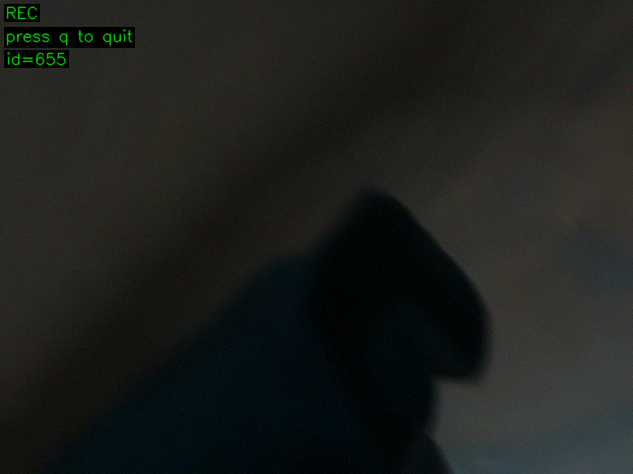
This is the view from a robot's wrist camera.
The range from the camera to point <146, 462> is 266 mm.
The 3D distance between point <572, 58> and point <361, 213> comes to 72 mm.
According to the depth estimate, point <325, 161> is 245 mm from the camera.
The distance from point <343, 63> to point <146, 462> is 136 mm.
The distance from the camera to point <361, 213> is 241 mm.
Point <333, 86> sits 243 mm from the camera.
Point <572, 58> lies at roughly 219 mm from the camera.
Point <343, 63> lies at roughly 242 mm from the camera.
